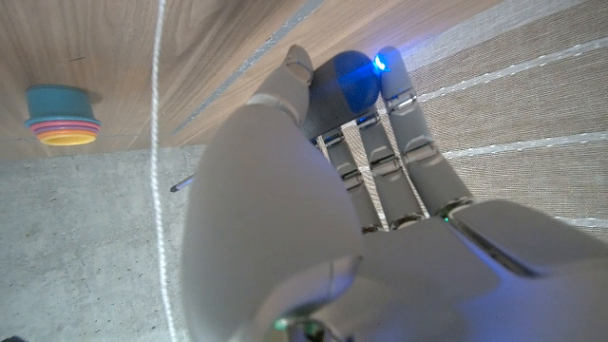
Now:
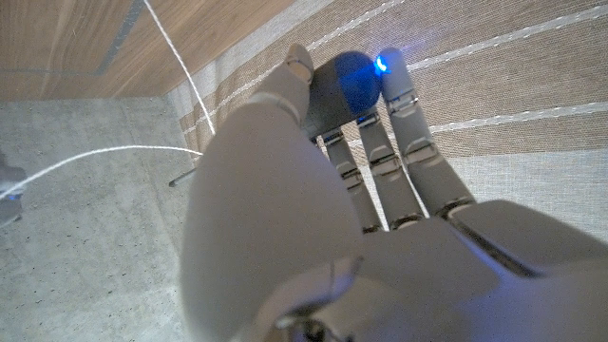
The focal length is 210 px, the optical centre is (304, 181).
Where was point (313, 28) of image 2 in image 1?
hidden
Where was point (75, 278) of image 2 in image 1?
[127, 311]
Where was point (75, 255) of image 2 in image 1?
[131, 288]
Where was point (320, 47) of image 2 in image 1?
hidden
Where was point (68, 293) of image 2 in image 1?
[120, 325]
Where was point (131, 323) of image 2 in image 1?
out of view
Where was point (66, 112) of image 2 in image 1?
[143, 160]
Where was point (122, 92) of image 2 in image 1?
[186, 143]
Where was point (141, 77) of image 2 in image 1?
[204, 133]
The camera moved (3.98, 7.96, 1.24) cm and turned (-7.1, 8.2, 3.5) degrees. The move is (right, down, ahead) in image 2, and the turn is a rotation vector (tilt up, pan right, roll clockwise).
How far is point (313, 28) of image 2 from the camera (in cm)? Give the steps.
In image 1: hidden, so can't triangulate
Depth ~ 44.7 cm
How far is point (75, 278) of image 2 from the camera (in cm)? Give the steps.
In image 1: (127, 311)
Lens distortion: small, but non-square pixels can throw off triangulation
Depth ~ 65.9 cm
